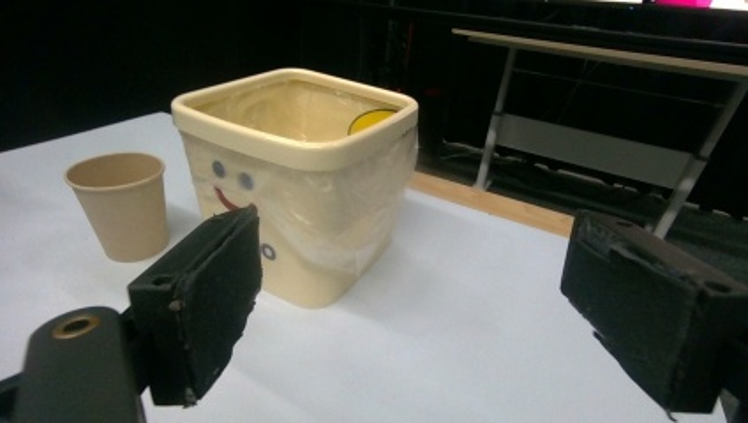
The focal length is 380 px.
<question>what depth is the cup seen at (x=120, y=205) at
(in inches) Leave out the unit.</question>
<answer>12.3</answer>
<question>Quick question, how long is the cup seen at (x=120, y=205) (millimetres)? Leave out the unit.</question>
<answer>99</answer>
